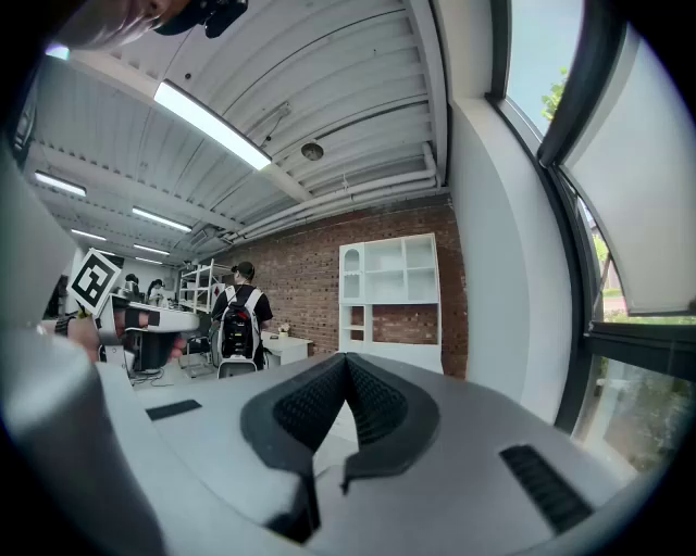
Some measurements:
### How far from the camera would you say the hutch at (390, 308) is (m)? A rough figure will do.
In this image, the depth of the hutch at (390, 308) is roughly 1.76 m.

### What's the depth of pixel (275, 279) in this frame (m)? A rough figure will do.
From the lens, pixel (275, 279) is about 2.58 m away.

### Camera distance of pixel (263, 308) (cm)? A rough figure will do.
Seen from the camera, pixel (263, 308) lies at a depth of 132 cm.

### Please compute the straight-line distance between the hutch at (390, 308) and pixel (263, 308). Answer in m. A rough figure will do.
The segment joining the hutch at (390, 308) and pixel (263, 308) has a length of 1.28 m.

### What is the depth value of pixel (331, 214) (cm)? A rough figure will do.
The distance between the lens and pixel (331, 214) is 230 cm.

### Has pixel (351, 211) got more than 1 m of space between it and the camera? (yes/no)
yes

